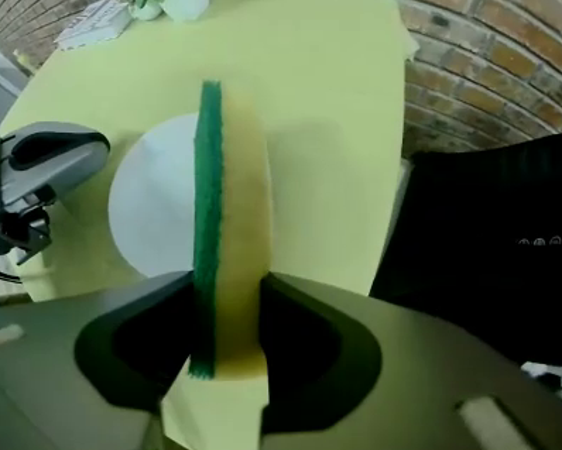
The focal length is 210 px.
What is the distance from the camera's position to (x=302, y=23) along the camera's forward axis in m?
0.206

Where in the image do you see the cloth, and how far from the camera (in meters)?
(225,210), 0.095 meters

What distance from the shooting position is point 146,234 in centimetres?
16.4

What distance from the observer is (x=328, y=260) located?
16.6 centimetres

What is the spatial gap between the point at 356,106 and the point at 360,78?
0.040 metres

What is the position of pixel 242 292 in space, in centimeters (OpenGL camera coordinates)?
(-1.6, -3.0, -9.5)

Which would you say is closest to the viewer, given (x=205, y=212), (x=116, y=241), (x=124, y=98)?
(x=205, y=212)

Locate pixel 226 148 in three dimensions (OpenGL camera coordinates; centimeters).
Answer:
(-2.6, 3.7, -9.7)

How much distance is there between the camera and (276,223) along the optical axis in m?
0.170

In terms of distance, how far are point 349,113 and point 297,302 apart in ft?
0.576

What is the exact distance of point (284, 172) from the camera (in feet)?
0.577

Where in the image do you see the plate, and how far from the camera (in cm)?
(151, 205), 16.9 cm

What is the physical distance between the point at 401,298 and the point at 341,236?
27.9cm

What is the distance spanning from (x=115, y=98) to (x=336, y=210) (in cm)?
31.2

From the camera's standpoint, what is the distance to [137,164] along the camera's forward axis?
0.563 feet

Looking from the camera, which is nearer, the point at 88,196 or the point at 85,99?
the point at 88,196

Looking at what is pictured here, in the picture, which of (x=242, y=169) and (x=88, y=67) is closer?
(x=242, y=169)

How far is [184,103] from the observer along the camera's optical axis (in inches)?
7.52

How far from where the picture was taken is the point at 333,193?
172 millimetres
